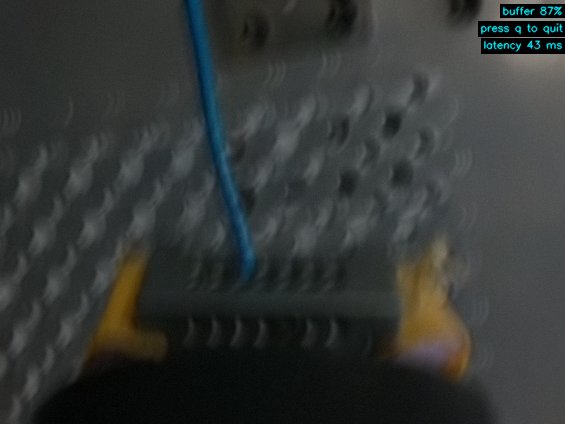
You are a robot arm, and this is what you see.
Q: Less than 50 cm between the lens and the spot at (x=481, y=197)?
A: Yes.
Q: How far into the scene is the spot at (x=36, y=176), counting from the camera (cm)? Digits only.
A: 27.2
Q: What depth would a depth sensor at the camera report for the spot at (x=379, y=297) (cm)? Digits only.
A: 11.3
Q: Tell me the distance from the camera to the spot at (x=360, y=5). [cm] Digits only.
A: 25.3
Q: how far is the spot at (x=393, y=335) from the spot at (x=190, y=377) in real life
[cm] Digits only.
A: 4.1
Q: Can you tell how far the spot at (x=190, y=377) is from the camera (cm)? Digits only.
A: 8.3
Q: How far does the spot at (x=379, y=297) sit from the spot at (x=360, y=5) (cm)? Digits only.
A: 16.4
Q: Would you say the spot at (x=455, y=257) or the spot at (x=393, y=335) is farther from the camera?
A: spot at (x=455, y=257)
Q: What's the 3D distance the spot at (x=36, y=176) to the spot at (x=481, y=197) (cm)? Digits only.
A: 17.4
